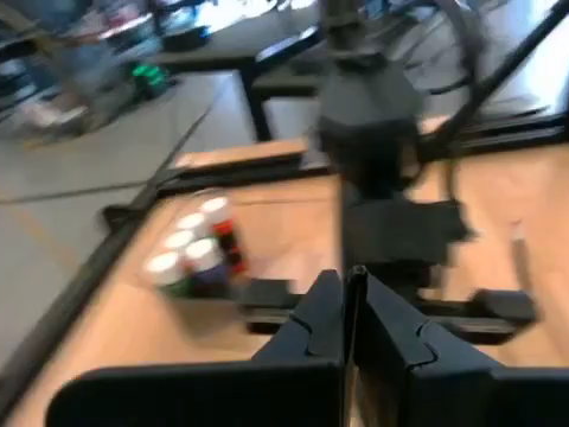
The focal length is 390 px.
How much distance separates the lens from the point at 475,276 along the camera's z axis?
41.4cm

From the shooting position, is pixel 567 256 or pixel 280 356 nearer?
pixel 280 356

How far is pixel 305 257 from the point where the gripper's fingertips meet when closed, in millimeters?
400

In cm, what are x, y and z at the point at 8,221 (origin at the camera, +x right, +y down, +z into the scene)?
(-190.6, 5.4, 277.9)

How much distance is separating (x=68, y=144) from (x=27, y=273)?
221.4 centimetres

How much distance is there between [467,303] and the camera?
23.3cm

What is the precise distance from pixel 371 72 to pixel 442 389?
0.710 ft

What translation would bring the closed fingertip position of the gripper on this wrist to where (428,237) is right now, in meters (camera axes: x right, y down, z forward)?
(0.056, -0.008, 0.083)

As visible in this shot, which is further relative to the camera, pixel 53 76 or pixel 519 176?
pixel 53 76

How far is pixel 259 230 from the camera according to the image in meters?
0.58

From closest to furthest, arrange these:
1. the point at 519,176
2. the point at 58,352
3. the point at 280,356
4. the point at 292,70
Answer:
the point at 280,356 → the point at 58,352 → the point at 519,176 → the point at 292,70

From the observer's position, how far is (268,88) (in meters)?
1.03

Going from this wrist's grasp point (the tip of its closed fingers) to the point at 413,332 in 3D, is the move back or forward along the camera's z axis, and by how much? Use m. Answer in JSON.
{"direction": "back", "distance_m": 0.040}

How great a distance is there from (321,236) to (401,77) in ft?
1.09

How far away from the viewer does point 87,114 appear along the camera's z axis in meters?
4.21

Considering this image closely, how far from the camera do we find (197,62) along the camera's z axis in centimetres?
112.4

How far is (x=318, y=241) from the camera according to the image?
52.9cm

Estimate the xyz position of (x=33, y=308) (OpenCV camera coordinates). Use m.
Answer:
(-1.189, 0.455, 1.894)

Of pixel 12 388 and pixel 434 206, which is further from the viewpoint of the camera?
pixel 12 388

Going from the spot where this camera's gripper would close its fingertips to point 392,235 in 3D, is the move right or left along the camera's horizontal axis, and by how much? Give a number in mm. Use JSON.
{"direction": "right", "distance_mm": 38}

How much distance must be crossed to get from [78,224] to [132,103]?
97.08 inches

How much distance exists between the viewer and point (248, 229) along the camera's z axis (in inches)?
23.29

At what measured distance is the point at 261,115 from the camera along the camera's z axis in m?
1.11

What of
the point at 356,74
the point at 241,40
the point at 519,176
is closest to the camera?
the point at 356,74

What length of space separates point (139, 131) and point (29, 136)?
147.0 cm

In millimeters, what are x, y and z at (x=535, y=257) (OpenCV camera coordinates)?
(286, 51, 415)

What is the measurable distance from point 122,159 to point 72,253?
127.3 cm
